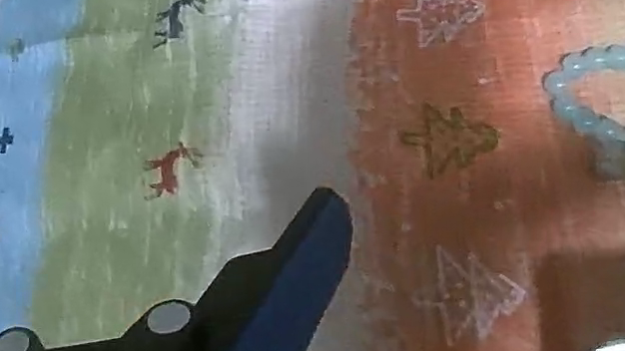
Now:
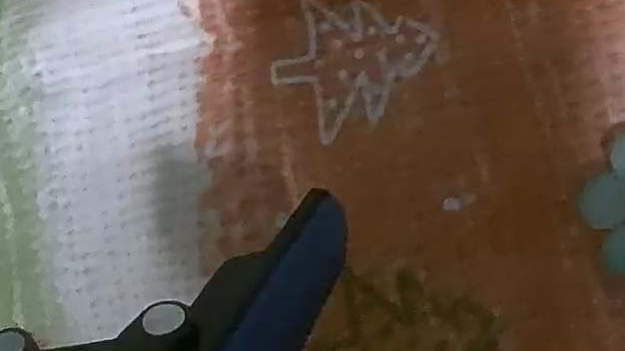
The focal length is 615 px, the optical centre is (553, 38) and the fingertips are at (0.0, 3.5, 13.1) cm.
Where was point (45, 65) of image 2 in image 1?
out of view
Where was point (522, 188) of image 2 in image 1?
[517, 78]
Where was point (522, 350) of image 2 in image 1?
[508, 148]
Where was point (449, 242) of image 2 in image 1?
[479, 97]
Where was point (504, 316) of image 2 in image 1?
[501, 131]
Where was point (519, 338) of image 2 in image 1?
[507, 142]
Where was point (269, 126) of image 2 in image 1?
[392, 37]
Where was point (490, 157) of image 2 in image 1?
[504, 62]
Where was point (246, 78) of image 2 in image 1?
[381, 15]
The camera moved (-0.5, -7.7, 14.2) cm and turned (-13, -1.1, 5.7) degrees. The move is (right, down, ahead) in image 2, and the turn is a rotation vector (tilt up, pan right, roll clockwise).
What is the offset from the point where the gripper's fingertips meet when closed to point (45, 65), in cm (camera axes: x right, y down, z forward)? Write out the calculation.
Match in image 1: out of view, so can't triangulate
Depth ≈ 13.4 cm
Right of the camera ≈ -14.9 cm
Down from the camera ≈ 0.8 cm
From the fingertips = (right, down, depth) - fingertips = (-14.9, 0.8, 13.4) - (0.0, 3.5, 13.1) = (-14.9, -2.7, 0.3) cm
Between the fingers? no
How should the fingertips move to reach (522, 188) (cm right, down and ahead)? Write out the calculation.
Match in image 1: (517, 78)
Lens distortion: small
With the camera's turn undone = (517, 78) rotated by (13, 1.1, -5.7) degrees = (526, -59)
Shift in y = -59 - 188 = -247 px
Pixels from centre = -59 - 38 = -97 px
Depth = (focal length · move down - pixels from centre · move ahead) / shift = (615 · (-7.7) - (-97) · 14.2) / (-247) = (-4735.5 - (-1377.4)) / (-247) = -3358.1 / (-247) = 13.6 cm
Right of the camera = (x - centre x) · depth / focal length = (522 - 553) · 13.6 / 615 = -0.7 cm
Down from the camera = (y - centre y) · depth / focal length = (188 - 38) · 13.6 / 615 = 3.3 cm
From the fingertips = (right, down, depth) - fingertips = (-0.7, 3.3, 13.6) - (0.0, 3.5, 13.1) = (-0.7, -0.2, 0.5) cm
Between the fingers? maybe
